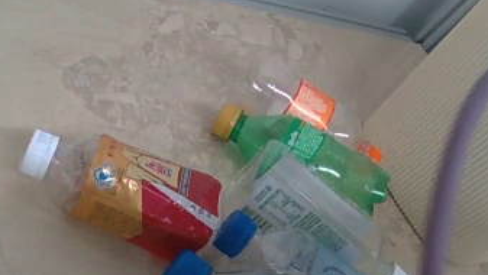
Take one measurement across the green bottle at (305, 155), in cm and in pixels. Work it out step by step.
Real size ≈ 15.9 cm
Edge pixels: (215, 124), (387, 184)
Apparent size = √((387 − 215)² + (184 − 124)²) = 182 px
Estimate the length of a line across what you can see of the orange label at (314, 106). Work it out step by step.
Real size ≈ 4.1 cm
Edge pixels: (293, 96), (332, 115)
Apparent size = √((332 − 293)² + (115 − 96)²) = 43 px
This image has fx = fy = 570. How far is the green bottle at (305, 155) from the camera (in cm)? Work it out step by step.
Distance from the camera = focal length × real size ÷ apparent size = 570 × 15.9 ÷ 182 = 49.8 cm
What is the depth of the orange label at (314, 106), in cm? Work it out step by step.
Distance from the camera = focal length × real size ÷ apparent size = 570 × 4.1 ÷ 43 = 54.3 cm
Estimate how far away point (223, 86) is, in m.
0.565
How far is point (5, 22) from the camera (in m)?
0.460
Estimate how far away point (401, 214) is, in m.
0.595
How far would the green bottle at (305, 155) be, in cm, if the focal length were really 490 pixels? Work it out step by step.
Distance from the camera = focal length × real size ÷ apparent size = 490 × 15.9 ÷ 182 = 42.8 cm
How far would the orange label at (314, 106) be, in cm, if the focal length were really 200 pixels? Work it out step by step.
Distance from the camera = focal length × real size ÷ apparent size = 200 × 4.1 ÷ 43 = 19.1 cm
